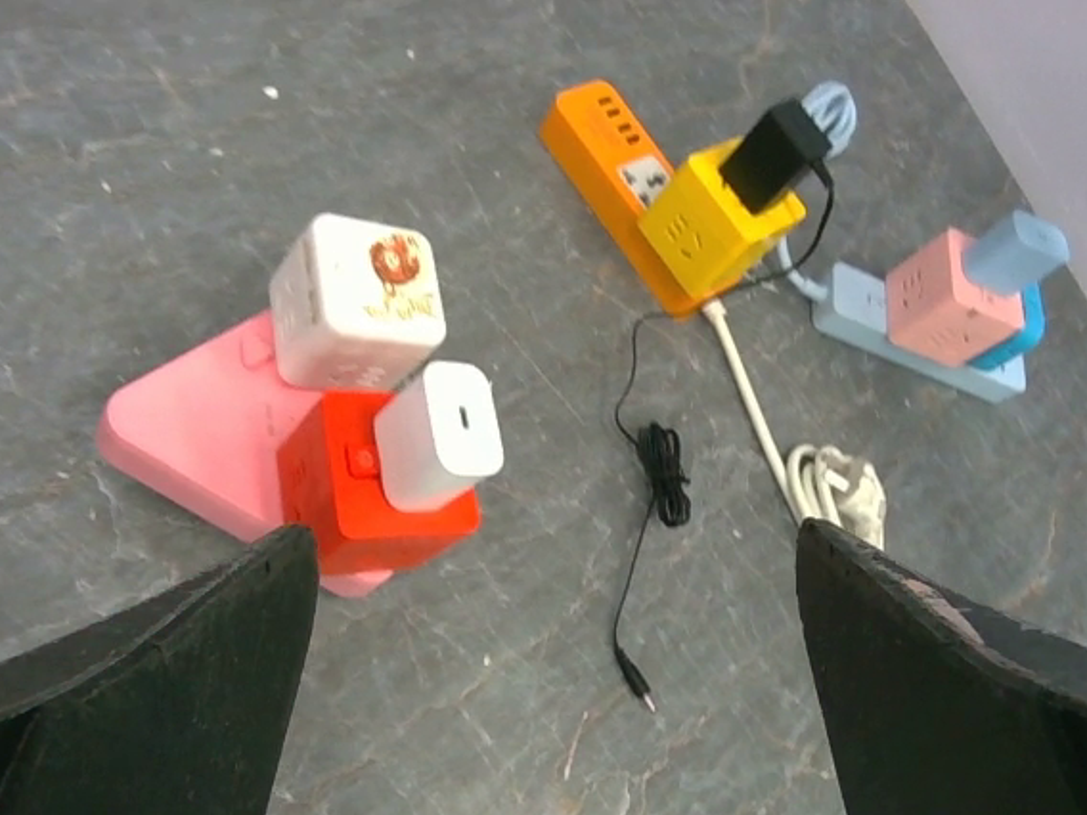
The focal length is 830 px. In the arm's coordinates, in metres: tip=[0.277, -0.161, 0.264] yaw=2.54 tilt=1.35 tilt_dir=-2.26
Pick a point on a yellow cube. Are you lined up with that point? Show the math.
Yellow cube: pixel (705, 234)
Where the gripper would land if it went straight down: (342, 714)
Offset right in the picture: about 0.159 m
Offset up in the picture: about 0.253 m
Picture right, in the arm's axes = (cos(yaw), sin(yaw)) = (cos(2.54), sin(2.54)) = (-0.824, 0.566)
Picture up, in the arm's axes = (-sin(yaw), cos(yaw)) = (-0.566, -0.824)
Move = offset right * picture right + offset up * picture up = 0.159 * (-0.824, 0.566) + 0.253 * (-0.566, -0.824) = (-0.274, -0.118) m
Goal = tip + move = (0.277, -0.161) + (-0.274, -0.118) = (0.003, -0.279) m
Length of the move = sqrt((-0.274)^2 + (-0.118)^2) = 0.298 m
Lined up (within 0.02 m)? 0.298 >= 0.02, so no
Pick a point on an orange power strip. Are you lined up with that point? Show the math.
Orange power strip: pixel (603, 150)
Where the gripper would land if it went straight down: (342, 714)
Offset right in the picture: about 0.116 m
Offset up in the picture: about 0.334 m
Picture right, in the arm's axes = (cos(yaw), sin(yaw)) = (cos(2.54), sin(2.54)) = (-0.824, 0.566)
Picture up, in the arm's axes = (-sin(yaw), cos(yaw)) = (-0.566, -0.824)
Move = offset right * picture right + offset up * picture up = 0.116 * (-0.824, 0.566) + 0.334 * (-0.566, -0.824) = (-0.285, -0.210) m
Goal = tip + move = (0.277, -0.161) + (-0.285, -0.210) = (-0.008, -0.371) m
Length of the move = sqrt((-0.285)^2 + (-0.210)^2) = 0.354 m
Lined up (within 0.02 m)? 0.354 >= 0.02, so no
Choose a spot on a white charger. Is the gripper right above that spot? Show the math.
White charger: pixel (441, 454)
Where the gripper would land if it went straight down: (342, 714)
Offset right in the picture: about 0.005 m
Offset up in the picture: about 0.068 m
Picture right, in the arm's axes = (cos(yaw), sin(yaw)) = (cos(2.54), sin(2.54)) = (-0.824, 0.566)
Picture up, in the arm's axes = (-sin(yaw), cos(yaw)) = (-0.566, -0.824)
Move = offset right * picture right + offset up * picture up = 0.005 * (-0.824, 0.566) + 0.068 * (-0.566, -0.824) = (-0.043, -0.053) m
Goal = tip + move = (0.277, -0.161) + (-0.043, -0.053) = (0.234, -0.214) m
Length of the move = sqrt((-0.043)^2 + (-0.053)^2) = 0.068 m
Lined up (within 0.02 m)? 0.068 >= 0.02, so no
